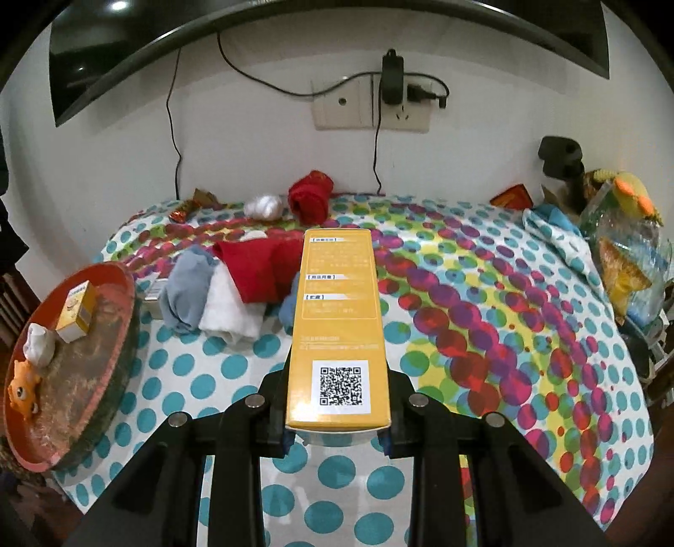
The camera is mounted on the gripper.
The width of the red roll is 5.5 centimetres.
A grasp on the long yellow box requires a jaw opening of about 3.0 centimetres.
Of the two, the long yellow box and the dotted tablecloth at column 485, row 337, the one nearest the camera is the long yellow box.
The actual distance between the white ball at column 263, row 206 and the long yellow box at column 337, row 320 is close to 29.3 centimetres.
